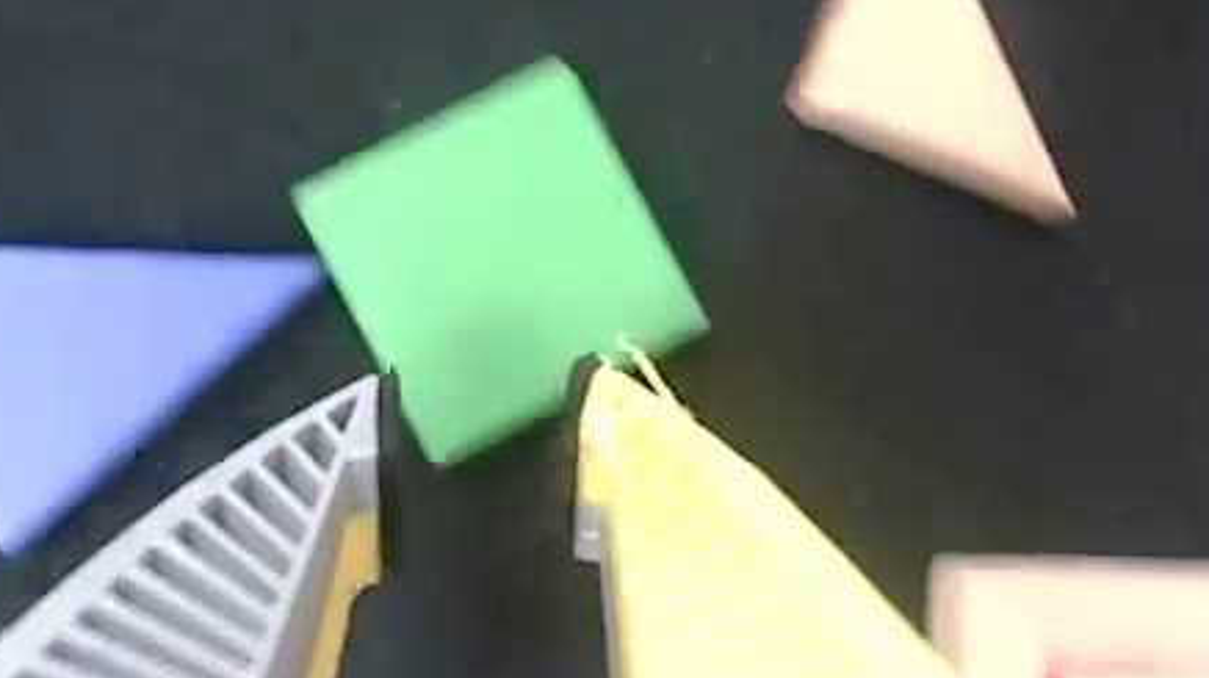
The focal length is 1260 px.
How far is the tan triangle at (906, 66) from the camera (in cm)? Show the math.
Actual size ≈ 2.5 cm
Opposite edges: (798, 116), (992, 28)
Apparent size = √((992 - 798)² + (116 - 28)²) = 213 px
Distance from the camera = focal length × actual size / apparent size = 1260 × 2.5 / 213 = 14.8 cm
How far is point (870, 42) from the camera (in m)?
0.150
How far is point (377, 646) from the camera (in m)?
0.145
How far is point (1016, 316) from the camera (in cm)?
15.5
